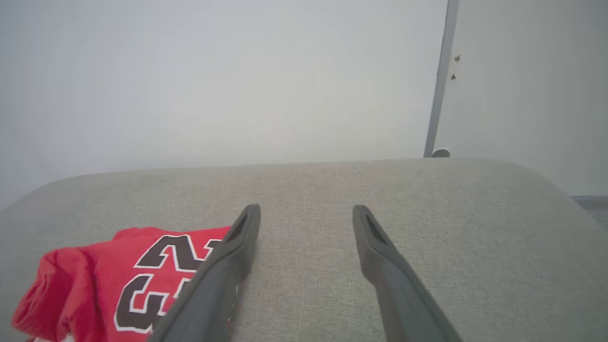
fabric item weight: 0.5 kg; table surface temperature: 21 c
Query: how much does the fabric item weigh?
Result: 0.5 kg
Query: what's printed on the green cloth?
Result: the cloth is red, with numbers on it
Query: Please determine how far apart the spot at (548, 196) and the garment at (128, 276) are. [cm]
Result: approx. 48 centimeters
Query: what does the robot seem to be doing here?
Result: probably picking up or folding clothing
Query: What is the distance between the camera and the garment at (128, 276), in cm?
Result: approx. 20 centimeters
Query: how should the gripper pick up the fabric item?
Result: pinch a raised fold gently and lift it slowly so it doesn't snag.
